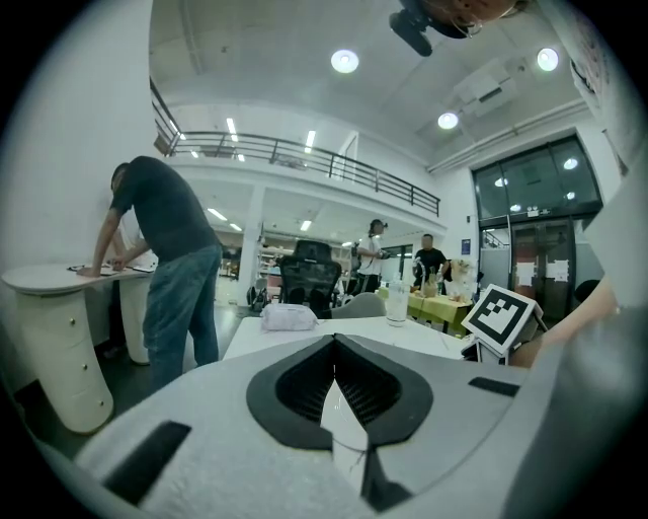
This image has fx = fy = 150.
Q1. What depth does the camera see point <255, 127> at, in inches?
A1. about 166 inches

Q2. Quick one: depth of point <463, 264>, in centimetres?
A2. about 360 centimetres

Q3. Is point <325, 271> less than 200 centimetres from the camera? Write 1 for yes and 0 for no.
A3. 1

